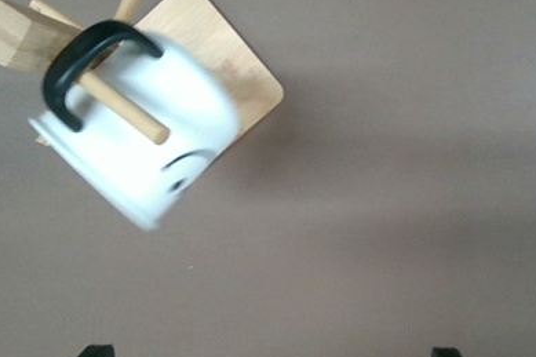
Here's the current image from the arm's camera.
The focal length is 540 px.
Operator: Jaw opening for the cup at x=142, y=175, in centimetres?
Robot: Probably around 9.9 cm.
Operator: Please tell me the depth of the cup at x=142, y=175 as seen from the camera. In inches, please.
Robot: The cup at x=142, y=175 sits about 11.5 in away.
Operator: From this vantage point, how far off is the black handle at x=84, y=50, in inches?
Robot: Roughly 10.3 in.
